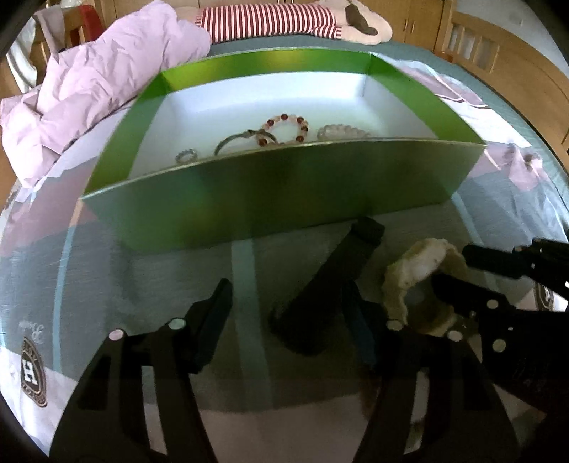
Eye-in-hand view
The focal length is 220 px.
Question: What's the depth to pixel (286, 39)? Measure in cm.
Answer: Around 51.5 centimeters.

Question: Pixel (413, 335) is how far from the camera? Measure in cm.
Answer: Around 6.3 centimeters.

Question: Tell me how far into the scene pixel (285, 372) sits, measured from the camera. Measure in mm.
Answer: Around 102 millimeters.

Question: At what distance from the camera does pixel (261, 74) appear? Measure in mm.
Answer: Around 218 millimeters.

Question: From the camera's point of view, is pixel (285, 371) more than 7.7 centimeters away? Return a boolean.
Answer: True

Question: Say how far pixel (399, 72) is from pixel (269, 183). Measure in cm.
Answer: Around 21.6 centimeters.

